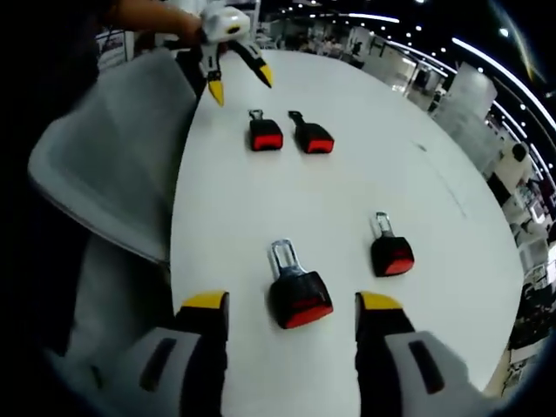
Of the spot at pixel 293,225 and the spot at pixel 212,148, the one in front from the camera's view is the spot at pixel 293,225.
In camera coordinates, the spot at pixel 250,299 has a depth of 16.2 cm.
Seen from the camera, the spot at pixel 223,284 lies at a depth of 16.7 cm.
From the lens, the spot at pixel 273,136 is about 26.4 cm away.
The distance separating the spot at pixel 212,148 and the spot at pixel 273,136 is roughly 10.3 cm.
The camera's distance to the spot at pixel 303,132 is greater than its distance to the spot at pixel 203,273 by 11.6 cm.
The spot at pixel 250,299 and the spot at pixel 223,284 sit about 3.1 cm from each other.
